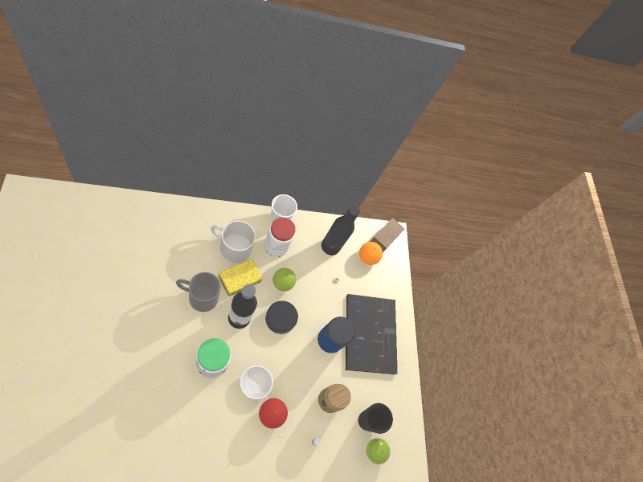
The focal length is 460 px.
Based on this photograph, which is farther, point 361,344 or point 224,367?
point 361,344

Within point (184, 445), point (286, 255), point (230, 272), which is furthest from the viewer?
point (286, 255)

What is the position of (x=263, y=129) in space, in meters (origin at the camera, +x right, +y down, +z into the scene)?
(-0.198, -0.378, 1.566)

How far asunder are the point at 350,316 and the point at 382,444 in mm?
341

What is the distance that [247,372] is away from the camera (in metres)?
1.166

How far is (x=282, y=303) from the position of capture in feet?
4.088

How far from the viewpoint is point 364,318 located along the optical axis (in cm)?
131.0

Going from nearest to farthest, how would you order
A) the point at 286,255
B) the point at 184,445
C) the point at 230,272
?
1. the point at 184,445
2. the point at 230,272
3. the point at 286,255

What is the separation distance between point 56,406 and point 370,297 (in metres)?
0.826

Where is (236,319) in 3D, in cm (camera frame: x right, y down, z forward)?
(-21.1, 19.5, 114.9)

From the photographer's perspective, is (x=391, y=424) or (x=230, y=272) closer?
(x=391, y=424)

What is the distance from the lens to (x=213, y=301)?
1.167 metres

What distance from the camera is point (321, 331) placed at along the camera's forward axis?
124.4 cm

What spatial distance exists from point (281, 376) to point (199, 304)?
0.929 feet

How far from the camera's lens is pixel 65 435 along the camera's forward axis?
102.8cm

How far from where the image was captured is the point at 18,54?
7.286 ft

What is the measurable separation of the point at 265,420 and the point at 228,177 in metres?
1.028

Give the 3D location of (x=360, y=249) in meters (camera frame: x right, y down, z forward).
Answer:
(0.116, 0.025, 1.374)

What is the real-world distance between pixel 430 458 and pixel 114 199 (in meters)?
1.560

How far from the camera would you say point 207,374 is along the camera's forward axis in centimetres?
111.3

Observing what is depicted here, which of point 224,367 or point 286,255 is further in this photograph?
point 286,255

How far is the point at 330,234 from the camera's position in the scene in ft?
4.257

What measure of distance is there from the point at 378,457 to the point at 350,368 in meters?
0.227
